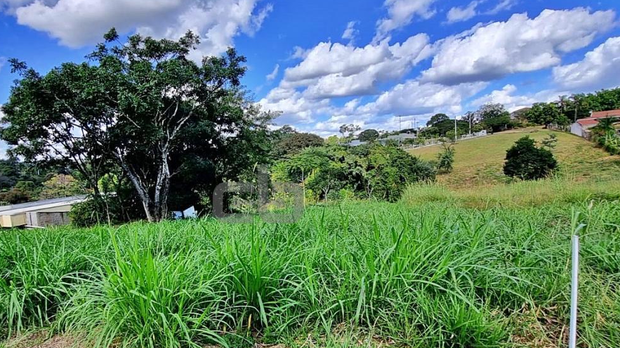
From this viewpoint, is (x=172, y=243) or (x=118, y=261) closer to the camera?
(x=118, y=261)

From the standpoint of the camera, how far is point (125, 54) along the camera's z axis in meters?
11.0

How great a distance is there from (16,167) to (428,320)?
17071 millimetres

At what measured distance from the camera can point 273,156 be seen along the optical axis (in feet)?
57.0

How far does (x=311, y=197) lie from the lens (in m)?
12.7

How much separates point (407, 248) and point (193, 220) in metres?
3.57

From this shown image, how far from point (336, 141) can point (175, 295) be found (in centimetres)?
1522

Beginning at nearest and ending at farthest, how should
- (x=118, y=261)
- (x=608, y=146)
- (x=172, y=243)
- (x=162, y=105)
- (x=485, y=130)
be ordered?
(x=118, y=261), (x=172, y=243), (x=162, y=105), (x=608, y=146), (x=485, y=130)

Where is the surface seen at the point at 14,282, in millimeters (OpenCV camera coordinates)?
(-1974, 719, 1721)

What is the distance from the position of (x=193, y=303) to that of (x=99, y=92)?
10.8 meters

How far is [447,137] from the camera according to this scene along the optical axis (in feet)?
154

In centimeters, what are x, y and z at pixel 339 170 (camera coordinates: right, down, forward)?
(121, -10, 1503)

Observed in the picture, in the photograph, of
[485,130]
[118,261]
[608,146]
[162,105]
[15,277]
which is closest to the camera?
[118,261]

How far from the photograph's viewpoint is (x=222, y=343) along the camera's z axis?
135cm

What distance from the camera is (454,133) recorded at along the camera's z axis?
49.6 meters

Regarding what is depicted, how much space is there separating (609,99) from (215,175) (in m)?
58.4

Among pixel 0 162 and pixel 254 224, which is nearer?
pixel 254 224

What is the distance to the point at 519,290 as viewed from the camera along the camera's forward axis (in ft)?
6.18

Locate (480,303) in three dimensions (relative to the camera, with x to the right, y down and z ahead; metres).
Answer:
(0.90, 0.71, 1.78)

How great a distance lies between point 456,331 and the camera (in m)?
1.53

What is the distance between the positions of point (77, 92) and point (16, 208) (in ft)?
63.5

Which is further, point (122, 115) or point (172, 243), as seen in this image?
point (122, 115)

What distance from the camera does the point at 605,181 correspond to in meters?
6.77
